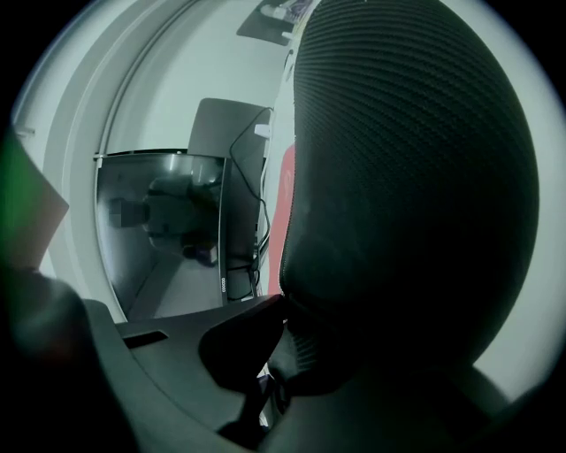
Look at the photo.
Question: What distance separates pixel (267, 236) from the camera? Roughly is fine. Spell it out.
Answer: Thirty-one centimetres.

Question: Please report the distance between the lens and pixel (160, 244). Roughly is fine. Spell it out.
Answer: Twenty-five centimetres.

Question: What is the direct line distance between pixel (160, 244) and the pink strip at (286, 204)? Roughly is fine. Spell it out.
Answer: Thirty centimetres.

